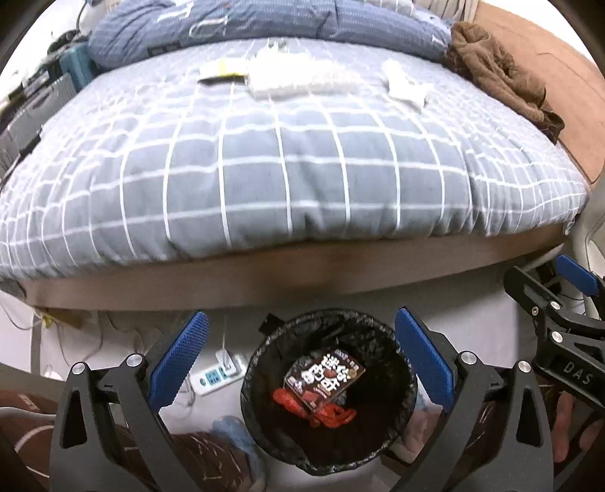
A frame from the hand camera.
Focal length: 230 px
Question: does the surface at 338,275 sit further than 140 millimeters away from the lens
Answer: Yes

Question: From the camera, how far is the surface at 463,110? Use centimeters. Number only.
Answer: 30.3

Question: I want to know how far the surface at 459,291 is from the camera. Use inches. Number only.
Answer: 25.9

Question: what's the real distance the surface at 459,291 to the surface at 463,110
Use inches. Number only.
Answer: 23.4

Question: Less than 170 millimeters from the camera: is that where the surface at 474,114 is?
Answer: No

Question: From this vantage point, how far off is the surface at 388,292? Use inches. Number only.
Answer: 25.7

